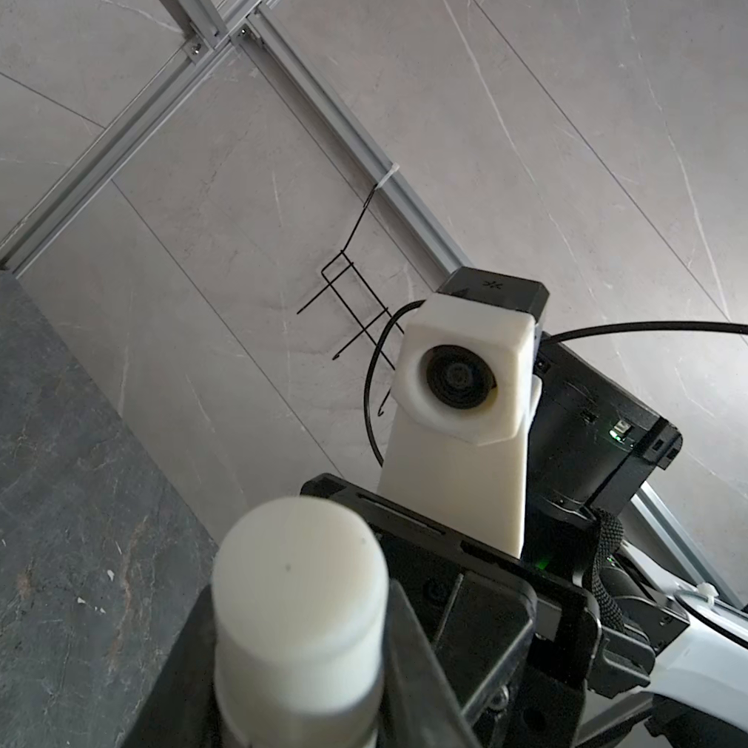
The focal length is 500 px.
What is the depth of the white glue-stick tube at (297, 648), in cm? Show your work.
Real size: about 2.1 cm
Edge pixels: (216, 648), (381, 648)
Apparent size = 381 - 216 = 165 px
Distance = focal length * real size / apparent size = 500 * 2.1 / 165 = 6.4 cm
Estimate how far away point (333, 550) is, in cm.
6.6
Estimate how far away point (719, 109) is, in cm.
59.5
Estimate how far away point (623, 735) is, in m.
0.379
